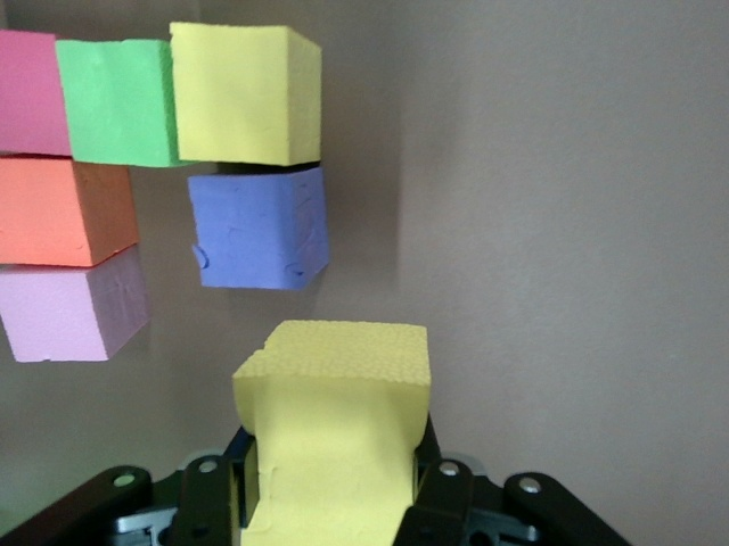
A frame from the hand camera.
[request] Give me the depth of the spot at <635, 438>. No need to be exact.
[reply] 30 cm.
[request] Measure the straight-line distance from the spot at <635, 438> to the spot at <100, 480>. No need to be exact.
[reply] 32 cm.
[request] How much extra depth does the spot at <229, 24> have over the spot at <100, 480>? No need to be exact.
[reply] 15 cm.
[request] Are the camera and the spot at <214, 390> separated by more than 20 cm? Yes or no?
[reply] Yes.
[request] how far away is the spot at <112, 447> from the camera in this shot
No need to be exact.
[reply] 38 cm.
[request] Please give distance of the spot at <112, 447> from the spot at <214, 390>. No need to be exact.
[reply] 12 cm.
